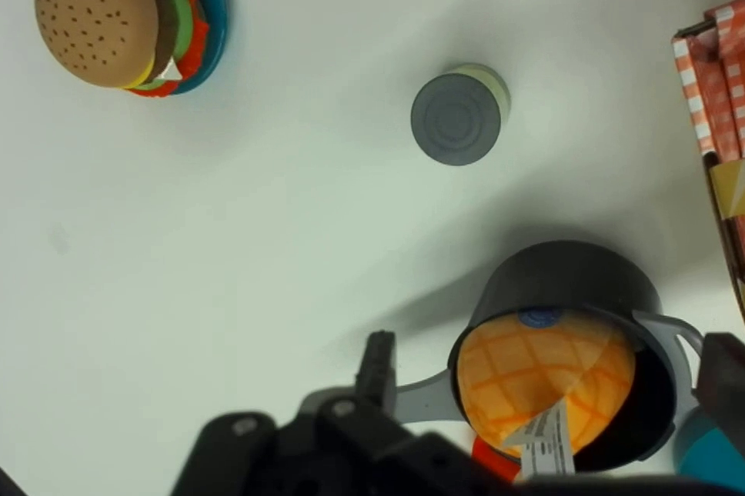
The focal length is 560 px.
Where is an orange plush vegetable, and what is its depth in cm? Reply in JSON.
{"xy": [542, 362], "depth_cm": 25.7}
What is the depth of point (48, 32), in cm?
28.5
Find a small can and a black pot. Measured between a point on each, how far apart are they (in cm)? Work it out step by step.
Small can: at (455, 119), depth ≈ 26.7 cm
Black pot: at (566, 272), depth ≈ 29.1 cm
Difference in the image plane ≈ 9.3 cm
Depth difference = 29.1 - 26.7 = 2.4 cm
Straight-line distance = √(difference in the image plane² + depth difference²) = √(9.3² + 2.4²) = 9.6 cm
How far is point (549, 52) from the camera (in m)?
0.31
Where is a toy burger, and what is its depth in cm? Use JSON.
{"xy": [100, 38], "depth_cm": 28.1}
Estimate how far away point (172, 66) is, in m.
0.31
